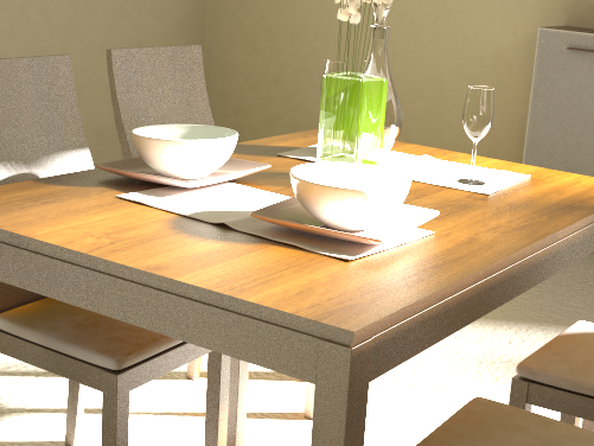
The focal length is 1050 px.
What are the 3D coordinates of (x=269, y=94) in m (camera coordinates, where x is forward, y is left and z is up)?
(6.47, 0.16, 0.79)

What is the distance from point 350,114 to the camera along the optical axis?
7.68 feet

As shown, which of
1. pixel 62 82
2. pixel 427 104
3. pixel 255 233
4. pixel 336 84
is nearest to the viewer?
pixel 255 233

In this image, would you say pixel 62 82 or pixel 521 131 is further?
pixel 521 131

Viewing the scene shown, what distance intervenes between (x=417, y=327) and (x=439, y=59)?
4256mm

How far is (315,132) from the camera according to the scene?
3.09 metres

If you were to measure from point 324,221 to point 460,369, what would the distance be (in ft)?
5.36

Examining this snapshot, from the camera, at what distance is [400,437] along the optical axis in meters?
2.95

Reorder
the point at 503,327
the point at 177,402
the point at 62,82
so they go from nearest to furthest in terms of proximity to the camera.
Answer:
the point at 62,82 < the point at 177,402 < the point at 503,327

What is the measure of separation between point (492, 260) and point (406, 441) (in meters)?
1.16

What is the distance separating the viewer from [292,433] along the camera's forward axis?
294 centimetres

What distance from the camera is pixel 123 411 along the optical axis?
2.22 meters

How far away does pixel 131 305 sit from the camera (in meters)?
1.76

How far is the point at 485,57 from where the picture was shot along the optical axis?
5.60 meters

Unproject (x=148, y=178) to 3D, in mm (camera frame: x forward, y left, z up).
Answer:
(2247, 311, 94)

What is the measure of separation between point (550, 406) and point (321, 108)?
2.73 feet

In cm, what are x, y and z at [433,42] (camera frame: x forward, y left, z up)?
(576, -75, 100)

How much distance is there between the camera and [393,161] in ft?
8.89

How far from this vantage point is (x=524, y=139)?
5.55 meters

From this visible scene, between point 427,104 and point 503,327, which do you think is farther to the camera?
point 427,104

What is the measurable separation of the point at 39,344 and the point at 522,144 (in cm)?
375

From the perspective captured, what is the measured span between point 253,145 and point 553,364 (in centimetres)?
102

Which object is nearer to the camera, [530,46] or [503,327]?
[503,327]
